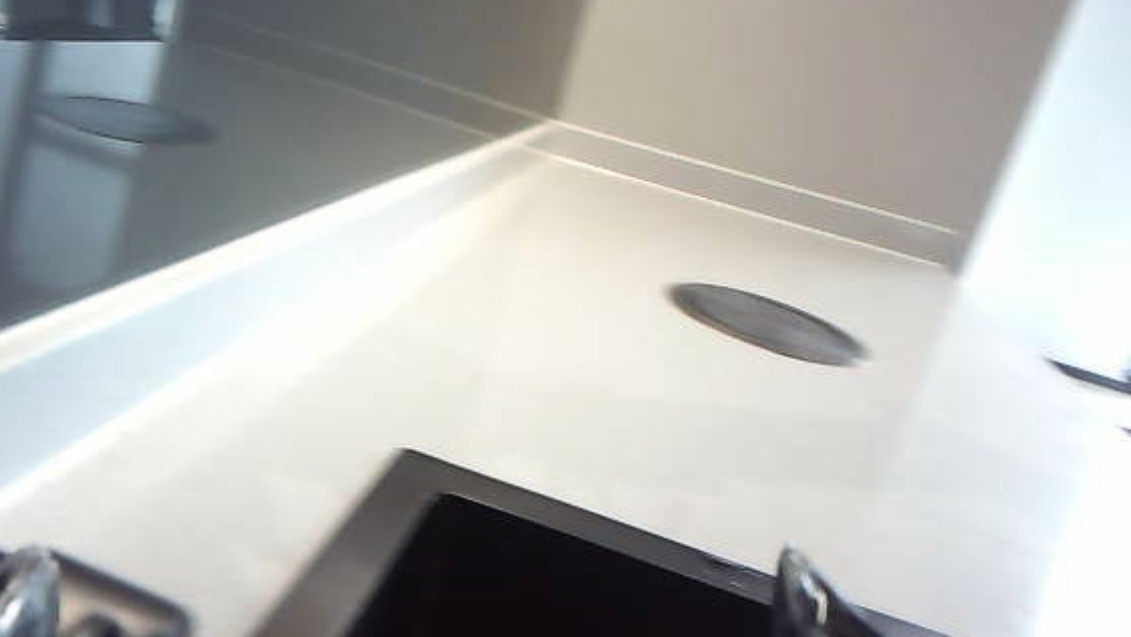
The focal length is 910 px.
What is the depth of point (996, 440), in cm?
63.1
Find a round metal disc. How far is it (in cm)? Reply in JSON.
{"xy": [757, 319], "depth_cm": 76.9}
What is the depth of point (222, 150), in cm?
42.7
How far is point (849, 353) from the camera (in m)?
0.75
